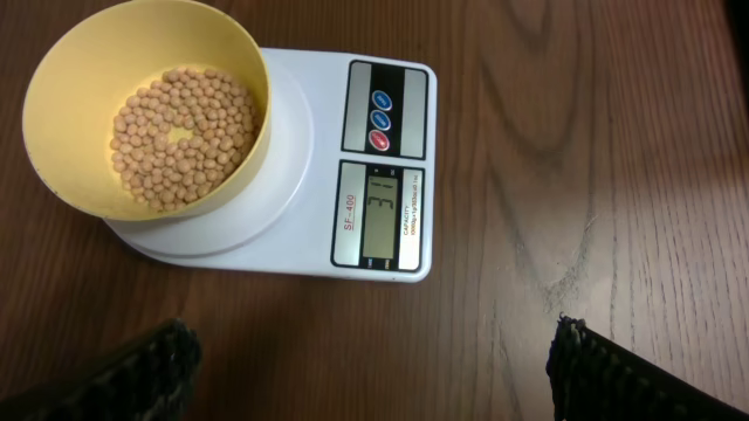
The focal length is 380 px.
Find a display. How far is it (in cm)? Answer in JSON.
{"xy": [380, 185], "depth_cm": 24.4}
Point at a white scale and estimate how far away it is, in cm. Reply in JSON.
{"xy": [329, 216], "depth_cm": 23.6}
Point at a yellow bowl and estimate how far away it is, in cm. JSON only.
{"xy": [144, 36], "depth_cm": 21.2}
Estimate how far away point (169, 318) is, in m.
0.242
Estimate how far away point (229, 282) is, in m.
0.248
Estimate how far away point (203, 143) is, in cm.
21.9
